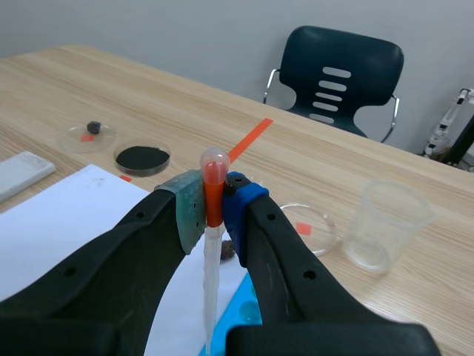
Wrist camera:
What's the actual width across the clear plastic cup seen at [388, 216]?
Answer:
6.6 centimetres
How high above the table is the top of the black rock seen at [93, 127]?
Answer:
1.8 centimetres
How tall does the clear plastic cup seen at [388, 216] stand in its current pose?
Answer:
9.5 centimetres
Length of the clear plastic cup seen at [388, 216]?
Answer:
11.4 centimetres
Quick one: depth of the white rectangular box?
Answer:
40.6 centimetres
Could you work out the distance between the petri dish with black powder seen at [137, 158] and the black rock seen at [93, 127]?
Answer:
11.4 centimetres
